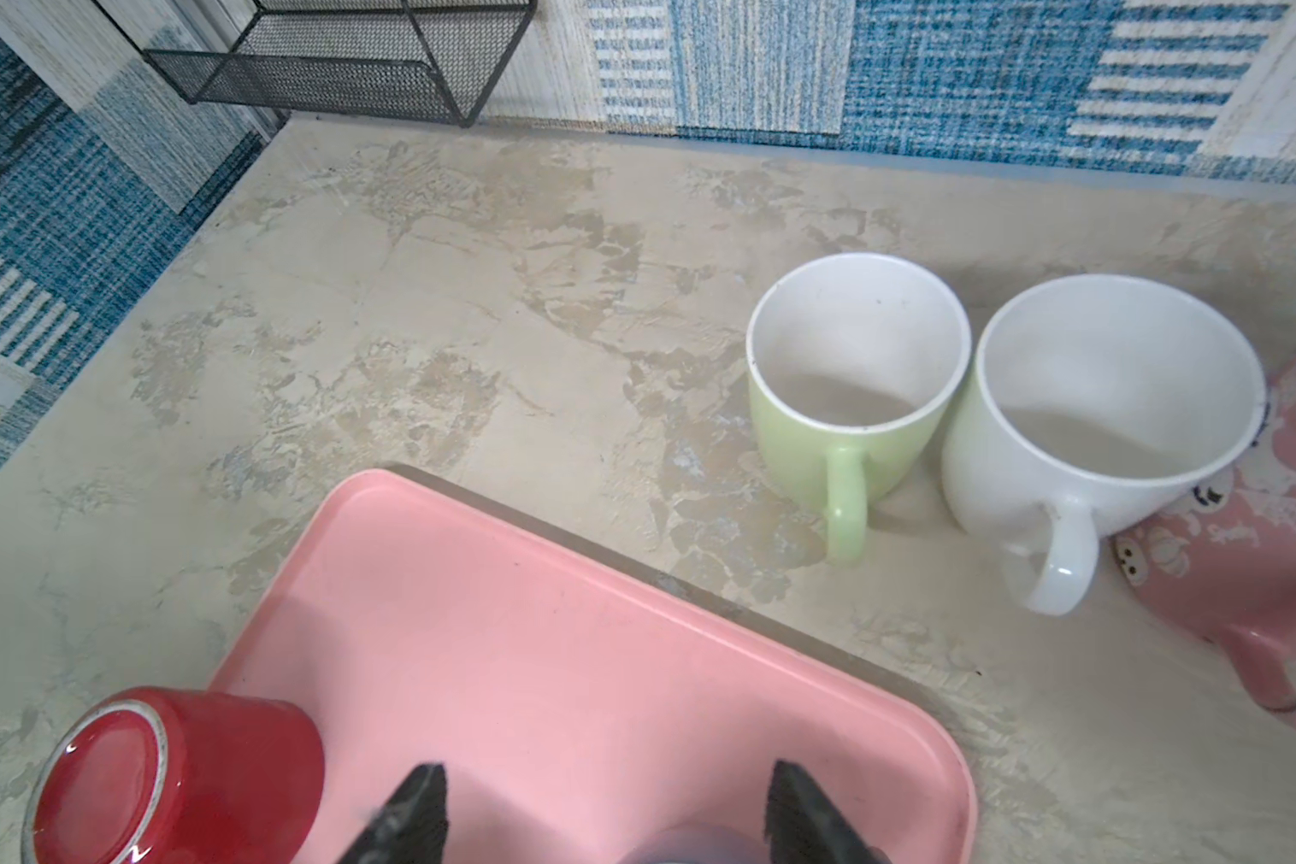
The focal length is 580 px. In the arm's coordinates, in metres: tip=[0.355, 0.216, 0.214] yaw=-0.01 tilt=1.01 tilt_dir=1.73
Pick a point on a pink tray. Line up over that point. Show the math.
Pink tray: at (608, 716)
Spot straight below the gripper: (708, 819)
Gap right in the image ≈ -0.045 m
Gap up in the image ≈ 0.043 m
Image right, in the arm's axes = (cos(yaw), sin(yaw)) = (cos(-0.01), sin(-0.01)) = (1.000, -0.010)
Image up, in the arm's axes = (-sin(yaw), cos(yaw)) = (0.010, 1.000)
Move = gap right · image right + gap up · image up = -0.045 · (1.000, -0.010) + 0.043 · (0.010, 1.000) = (-0.045, 0.043) m
New position = tip + move = (0.355, 0.216) + (-0.045, 0.043) = (0.310, 0.259) m
Distance to move = √((-0.045)² + 0.043²) = 0.062 m
Lined up before the move (within 0.02 m)? 0.062 ≥ 0.02, so no
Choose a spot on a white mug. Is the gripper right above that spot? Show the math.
White mug: at (1115, 392)
Spot straight below the gripper: (708, 819)
Gap right in the image ≈ 0.187 m
Gap up in the image ≈ 0.143 m
Image right, in the arm's axes = (cos(yaw), sin(yaw)) = (cos(-0.01), sin(-0.01)) = (1.000, -0.010)
Image up, in the arm's axes = (-sin(yaw), cos(yaw)) = (0.010, 1.000)
Move = gap right · image right + gap up · image up = 0.187 · (1.000, -0.010) + 0.143 · (0.010, 1.000) = (0.188, 0.141) m
New position = tip + move = (0.355, 0.216) + (0.188, 0.141) = (0.543, 0.357) m
Distance to move = √(0.188² + 0.141²) = 0.235 m
Lined up (within 0.02 m)? 0.235 ≥ 0.02, so no
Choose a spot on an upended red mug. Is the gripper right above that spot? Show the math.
Upended red mug: at (174, 802)
Spot straight below the gripper: (708, 819)
Gap right in the image ≈ -0.208 m
Gap up in the image ≈ 0.006 m
Image right, in the arm's axes = (cos(yaw), sin(yaw)) = (cos(-0.01), sin(-0.01)) = (1.000, -0.010)
Image up, in the arm's axes = (-sin(yaw), cos(yaw)) = (0.010, 1.000)
Move = gap right · image right + gap up · image up = -0.208 · (1.000, -0.010) + 0.006 · (0.010, 1.000) = (-0.208, 0.008) m
New position = tip + move = (0.355, 0.216) + (-0.208, 0.008) = (0.147, 0.224) m
Distance to move = √((-0.208)² + 0.008²) = 0.208 m
Lined up (within 0.02 m)? 0.208 ≥ 0.02, so no
